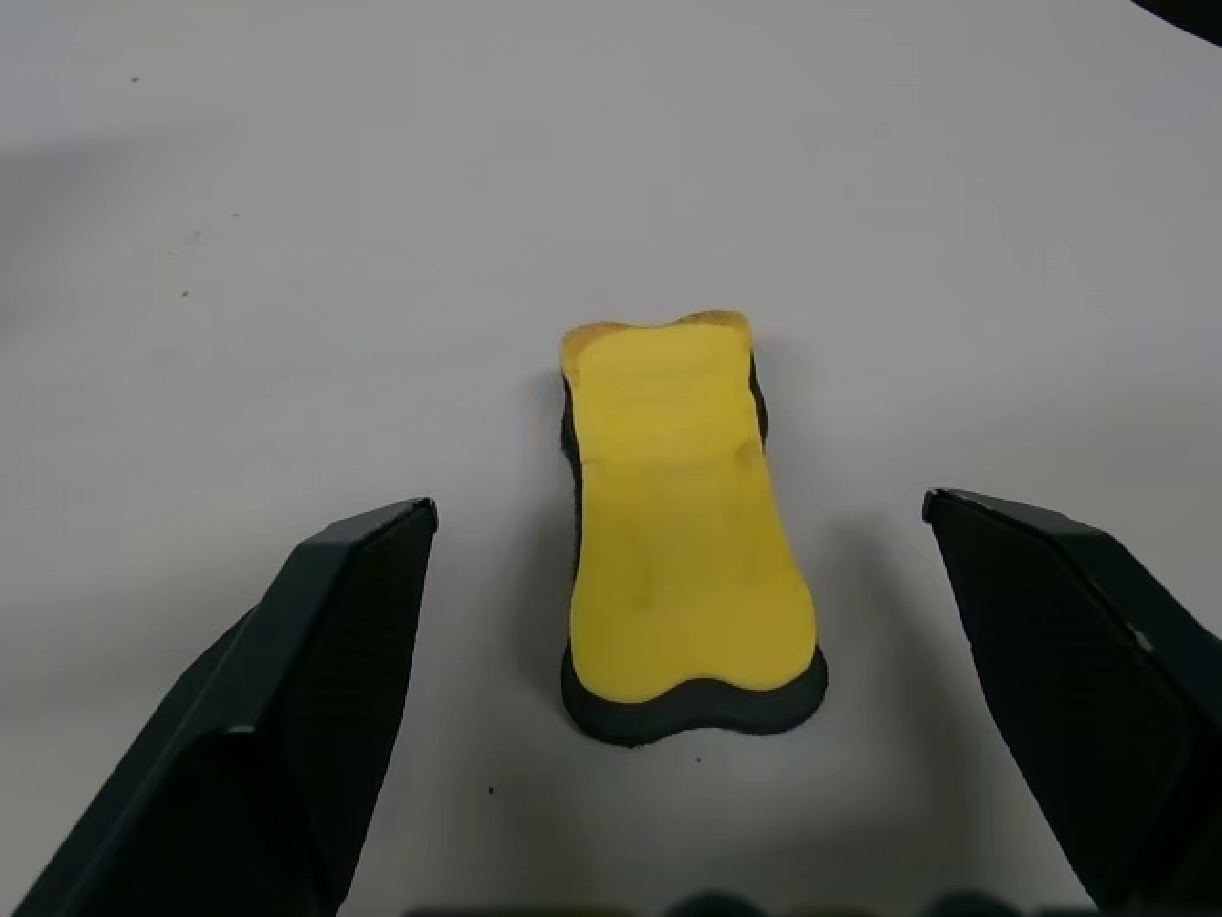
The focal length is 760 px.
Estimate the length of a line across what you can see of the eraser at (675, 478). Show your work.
Actual span ≈ 6.3 cm
Endpoints: (662, 325), (698, 729)
Apparent span = sqrt((698 - 662)^2 + (729 - 325)^2) = 406 px
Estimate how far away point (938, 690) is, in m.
0.11
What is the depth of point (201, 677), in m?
0.06
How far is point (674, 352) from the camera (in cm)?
12.2
